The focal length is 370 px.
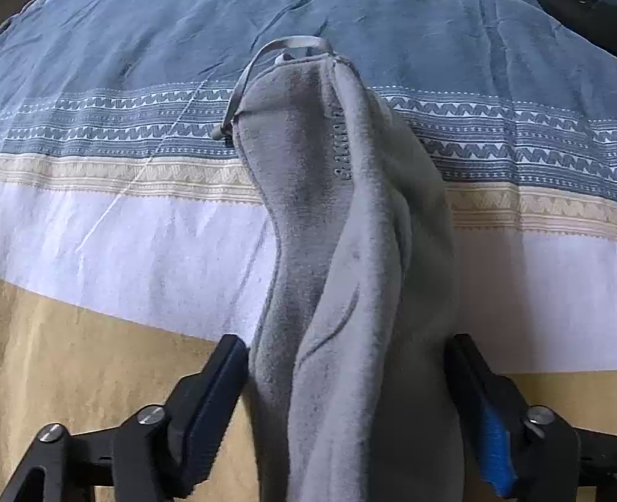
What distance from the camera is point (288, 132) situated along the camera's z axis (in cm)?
13.0

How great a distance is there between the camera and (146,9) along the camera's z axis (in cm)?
24.5

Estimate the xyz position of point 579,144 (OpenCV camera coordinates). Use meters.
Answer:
(0.120, -0.048, 0.129)

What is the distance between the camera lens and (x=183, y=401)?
0.267 ft

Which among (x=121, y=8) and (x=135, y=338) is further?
(x=121, y=8)

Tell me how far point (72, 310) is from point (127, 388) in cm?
4.4

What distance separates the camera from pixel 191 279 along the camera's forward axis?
0.129 meters

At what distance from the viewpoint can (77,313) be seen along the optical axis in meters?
0.128

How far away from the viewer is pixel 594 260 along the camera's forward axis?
10.6 centimetres

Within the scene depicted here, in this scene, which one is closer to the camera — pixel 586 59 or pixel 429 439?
pixel 429 439

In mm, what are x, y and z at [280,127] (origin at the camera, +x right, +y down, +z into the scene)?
(-11, -45, 131)

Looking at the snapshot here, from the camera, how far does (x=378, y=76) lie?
158 millimetres

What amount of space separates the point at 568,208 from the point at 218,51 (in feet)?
0.643

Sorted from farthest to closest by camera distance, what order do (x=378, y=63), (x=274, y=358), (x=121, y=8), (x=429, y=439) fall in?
(x=121, y=8) → (x=378, y=63) → (x=274, y=358) → (x=429, y=439)

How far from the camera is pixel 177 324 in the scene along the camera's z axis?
0.401 feet

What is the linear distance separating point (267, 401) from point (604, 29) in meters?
0.320

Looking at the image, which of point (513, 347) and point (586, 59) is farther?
point (586, 59)

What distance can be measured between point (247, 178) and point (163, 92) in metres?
0.087

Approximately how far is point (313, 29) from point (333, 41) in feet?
0.068

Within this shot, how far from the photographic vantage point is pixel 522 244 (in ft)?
0.371

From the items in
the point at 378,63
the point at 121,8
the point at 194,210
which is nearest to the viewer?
the point at 194,210

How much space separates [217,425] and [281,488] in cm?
2.9

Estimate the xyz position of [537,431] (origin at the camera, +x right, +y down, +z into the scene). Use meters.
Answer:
(0.049, 0.040, 0.062)
